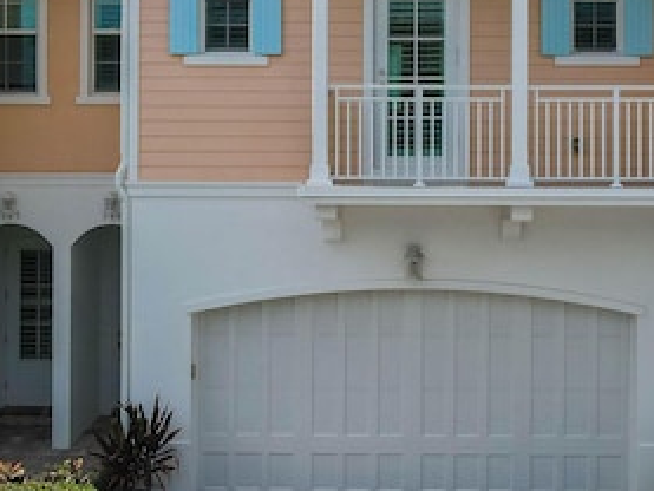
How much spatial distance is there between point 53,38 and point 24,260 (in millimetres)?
3413

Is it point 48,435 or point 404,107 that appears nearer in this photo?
point 404,107

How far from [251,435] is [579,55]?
17.6 feet

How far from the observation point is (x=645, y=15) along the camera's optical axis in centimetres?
1108

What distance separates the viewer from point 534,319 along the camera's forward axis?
11.6 m

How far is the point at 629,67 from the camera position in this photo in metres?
11.2

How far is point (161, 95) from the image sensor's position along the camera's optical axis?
11.4 meters

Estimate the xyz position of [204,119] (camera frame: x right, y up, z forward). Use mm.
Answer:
(-1292, 1339, 11395)

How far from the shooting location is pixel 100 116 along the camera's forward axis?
13254 mm

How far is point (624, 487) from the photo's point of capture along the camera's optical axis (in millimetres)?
11608

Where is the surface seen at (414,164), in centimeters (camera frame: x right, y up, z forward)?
(93, 87, 1141)

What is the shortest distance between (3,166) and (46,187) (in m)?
0.59

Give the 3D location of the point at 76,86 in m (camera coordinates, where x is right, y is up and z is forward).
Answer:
(-3.04, 1.95, 13.20)

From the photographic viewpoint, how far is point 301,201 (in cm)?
1135

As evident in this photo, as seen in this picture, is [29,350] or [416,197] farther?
[29,350]

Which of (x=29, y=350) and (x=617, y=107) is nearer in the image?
(x=617, y=107)

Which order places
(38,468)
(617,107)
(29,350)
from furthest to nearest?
(29,350), (38,468), (617,107)

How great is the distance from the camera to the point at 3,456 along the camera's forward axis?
526 inches

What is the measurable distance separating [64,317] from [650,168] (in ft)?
23.7

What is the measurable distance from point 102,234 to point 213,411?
3.91 m

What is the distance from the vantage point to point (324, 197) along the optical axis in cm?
1056

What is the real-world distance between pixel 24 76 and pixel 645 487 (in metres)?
8.65

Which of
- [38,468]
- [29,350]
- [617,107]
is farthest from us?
[29,350]
